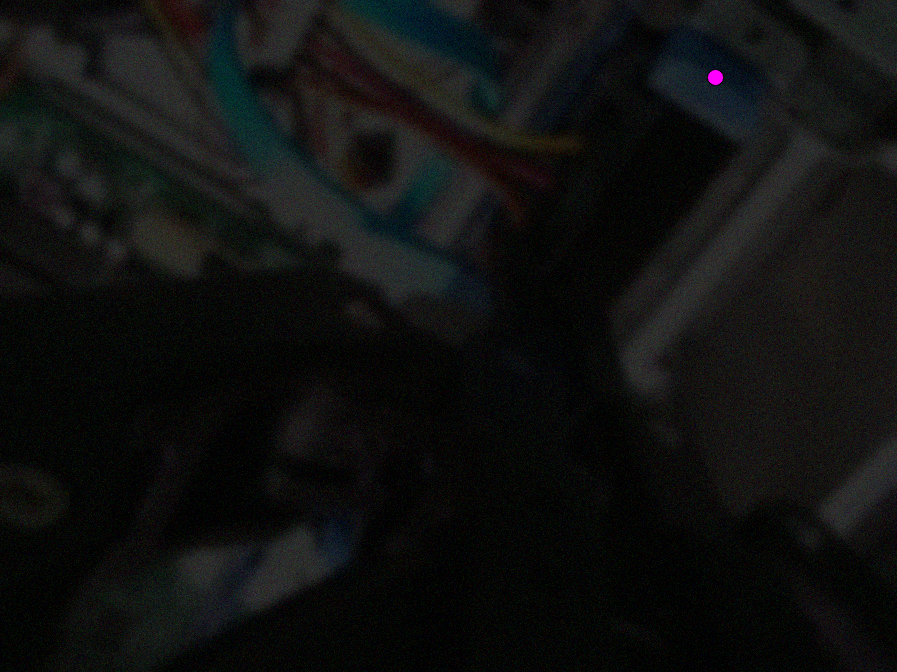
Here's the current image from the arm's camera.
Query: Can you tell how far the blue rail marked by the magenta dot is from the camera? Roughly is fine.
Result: Looks like 0.14 meters.
